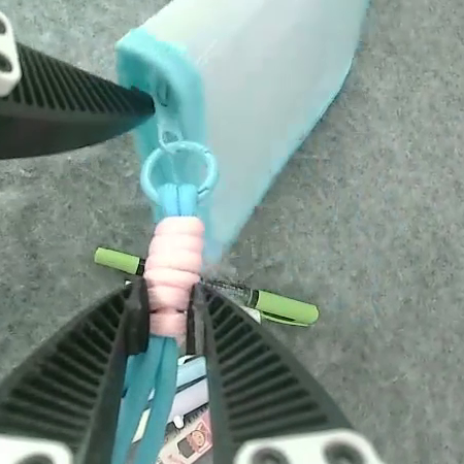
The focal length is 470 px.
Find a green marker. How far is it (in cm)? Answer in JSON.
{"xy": [272, 305], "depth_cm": 28.6}
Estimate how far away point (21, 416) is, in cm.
8.3
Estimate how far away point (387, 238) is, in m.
0.32
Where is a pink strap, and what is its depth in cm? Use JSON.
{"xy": [173, 259], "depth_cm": 13.8}
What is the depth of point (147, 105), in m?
0.18
